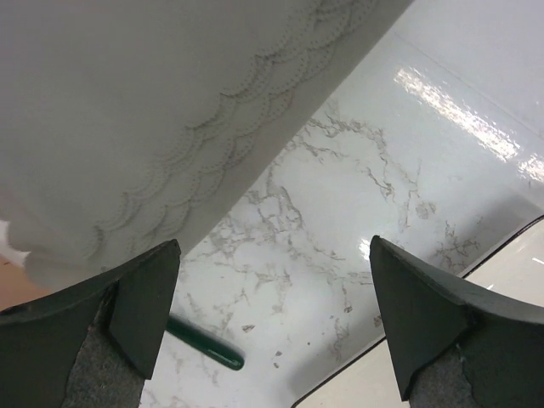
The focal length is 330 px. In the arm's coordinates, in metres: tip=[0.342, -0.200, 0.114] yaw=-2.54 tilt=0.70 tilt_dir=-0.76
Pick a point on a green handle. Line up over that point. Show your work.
Green handle: pixel (214, 348)
Where the gripper would land: (298, 205)
Error right in the picture ≈ -0.067 m
Error up in the picture ≈ -0.120 m
Picture right, in the arm's axes = (cos(yaw), sin(yaw)) = (cos(-2.54), sin(-2.54)) = (-0.824, -0.566)
Picture up, in the arm's axes = (-sin(yaw), cos(yaw)) = (0.566, -0.824)
Move = error right × picture right + error up × picture up = -0.067 × (-0.824, -0.566) + (-0.120) × (0.566, -0.824) = (-0.013, 0.137) m
Goal = tip + move = (0.342, -0.200) + (-0.013, 0.137) = (0.329, -0.063) m
Distance to move = √((-0.013)² + 0.137²) = 0.138 m
Already lined up (within 0.02 m)? 0.138 ≥ 0.02, so no
